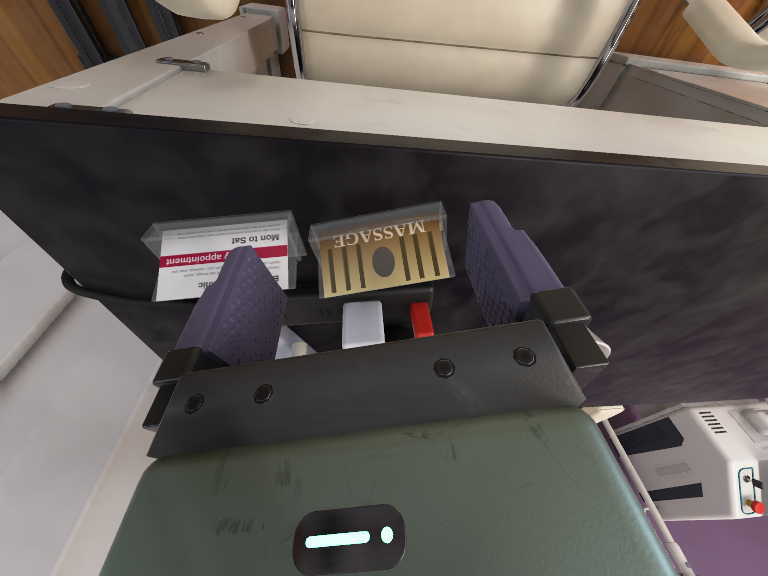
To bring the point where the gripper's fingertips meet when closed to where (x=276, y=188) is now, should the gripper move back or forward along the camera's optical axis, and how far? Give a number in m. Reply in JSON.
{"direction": "forward", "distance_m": 0.051}

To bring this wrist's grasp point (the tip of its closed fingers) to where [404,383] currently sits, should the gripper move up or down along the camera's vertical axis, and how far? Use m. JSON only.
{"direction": "down", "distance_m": 0.037}

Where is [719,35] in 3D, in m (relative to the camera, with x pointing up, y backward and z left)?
(0.275, -0.297, -0.365)

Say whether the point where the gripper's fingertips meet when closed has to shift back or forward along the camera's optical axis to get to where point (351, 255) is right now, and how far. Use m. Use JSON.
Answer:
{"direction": "forward", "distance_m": 0.069}

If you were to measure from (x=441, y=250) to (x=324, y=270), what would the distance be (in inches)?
3.36

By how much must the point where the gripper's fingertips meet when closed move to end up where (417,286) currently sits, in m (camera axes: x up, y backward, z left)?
(-0.014, -0.110, -0.038)

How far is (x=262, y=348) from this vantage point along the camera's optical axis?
0.114 m

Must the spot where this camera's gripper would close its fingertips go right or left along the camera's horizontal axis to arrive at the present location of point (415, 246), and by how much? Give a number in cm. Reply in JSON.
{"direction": "right", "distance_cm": 3.1}

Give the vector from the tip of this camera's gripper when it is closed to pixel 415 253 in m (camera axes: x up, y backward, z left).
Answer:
(0.009, -0.064, -0.031)

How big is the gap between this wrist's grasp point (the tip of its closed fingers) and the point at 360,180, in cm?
7.6

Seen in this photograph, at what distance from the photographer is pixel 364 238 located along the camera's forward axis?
20.1cm

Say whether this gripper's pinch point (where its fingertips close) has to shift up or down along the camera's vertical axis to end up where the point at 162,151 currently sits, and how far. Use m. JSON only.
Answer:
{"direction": "up", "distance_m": 0.064}

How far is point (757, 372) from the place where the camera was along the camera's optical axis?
1.779ft

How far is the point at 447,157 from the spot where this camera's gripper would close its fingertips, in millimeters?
95

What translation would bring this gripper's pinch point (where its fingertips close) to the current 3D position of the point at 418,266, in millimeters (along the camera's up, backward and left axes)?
(0, -62, -33)

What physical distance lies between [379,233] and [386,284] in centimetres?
3.9

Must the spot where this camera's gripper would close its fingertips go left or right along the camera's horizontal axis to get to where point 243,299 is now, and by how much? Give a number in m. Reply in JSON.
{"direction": "left", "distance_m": 0.047}

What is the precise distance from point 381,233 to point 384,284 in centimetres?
3.9

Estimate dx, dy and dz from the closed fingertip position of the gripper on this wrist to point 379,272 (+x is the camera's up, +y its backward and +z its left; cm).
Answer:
(-0.4, -6.4, -0.5)

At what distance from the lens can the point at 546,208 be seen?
210mm
